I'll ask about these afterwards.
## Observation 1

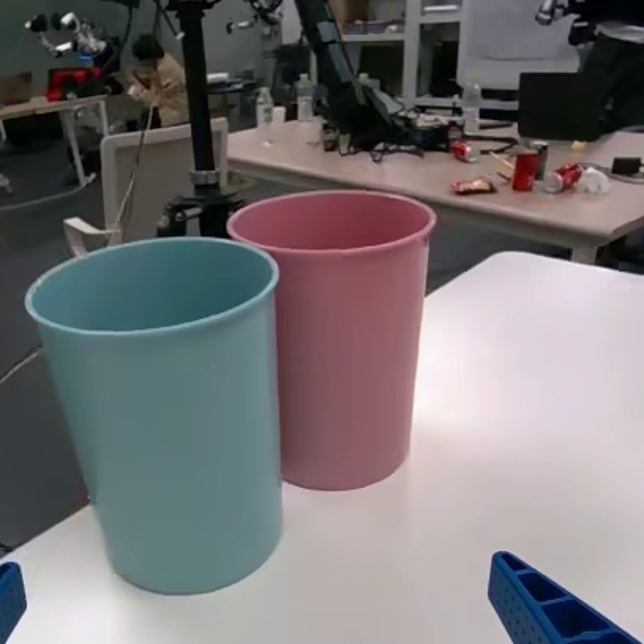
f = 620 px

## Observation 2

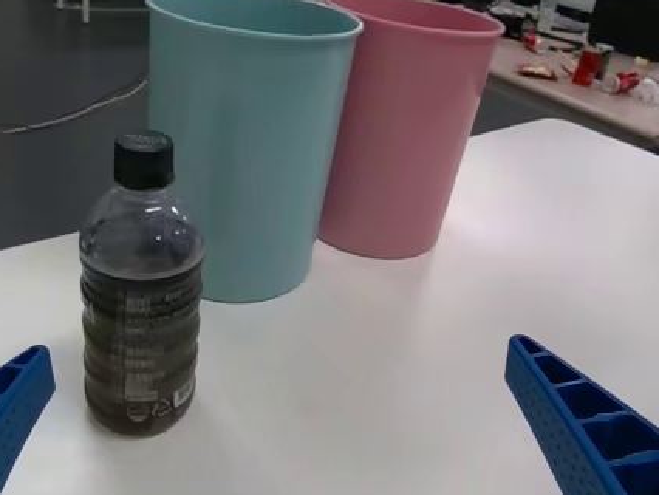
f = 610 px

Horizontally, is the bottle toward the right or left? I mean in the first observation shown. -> Right.
